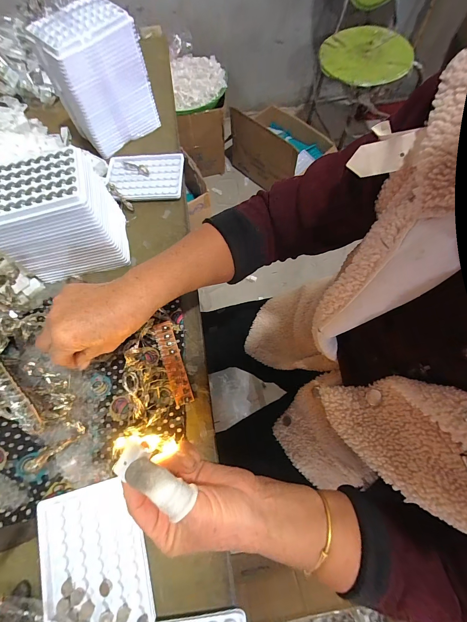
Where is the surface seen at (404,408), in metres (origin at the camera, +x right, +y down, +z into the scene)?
(0.158, 0.091, 0.263)

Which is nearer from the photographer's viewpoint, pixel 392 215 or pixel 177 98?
pixel 392 215

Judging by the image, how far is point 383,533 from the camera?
25.7 centimetres

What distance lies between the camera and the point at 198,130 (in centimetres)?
119.8

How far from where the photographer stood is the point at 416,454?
24.4 cm

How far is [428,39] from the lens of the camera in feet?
3.976

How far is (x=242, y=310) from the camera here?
0.614 meters

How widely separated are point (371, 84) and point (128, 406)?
1.320 m

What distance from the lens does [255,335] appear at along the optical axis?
0.544 m

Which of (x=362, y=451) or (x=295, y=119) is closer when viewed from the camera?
(x=362, y=451)

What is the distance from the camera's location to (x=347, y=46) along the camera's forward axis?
3.461 ft

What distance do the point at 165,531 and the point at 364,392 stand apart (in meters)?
0.225

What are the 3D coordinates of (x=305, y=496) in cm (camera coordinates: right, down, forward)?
(6.7, 17.3, 26.5)

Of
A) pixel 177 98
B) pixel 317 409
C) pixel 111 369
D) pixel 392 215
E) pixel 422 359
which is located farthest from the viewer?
pixel 177 98

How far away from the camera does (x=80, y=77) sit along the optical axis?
41.1 centimetres

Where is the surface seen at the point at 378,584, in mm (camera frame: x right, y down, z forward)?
(120, 227, 235)

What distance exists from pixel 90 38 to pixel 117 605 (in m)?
0.670

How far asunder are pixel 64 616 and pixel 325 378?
0.366 meters

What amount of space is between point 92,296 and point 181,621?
316 mm

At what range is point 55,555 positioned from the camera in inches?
10.87

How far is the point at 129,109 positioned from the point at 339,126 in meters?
1.432

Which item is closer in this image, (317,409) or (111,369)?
(111,369)

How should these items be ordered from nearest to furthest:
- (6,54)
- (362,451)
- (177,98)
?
(362,451)
(6,54)
(177,98)
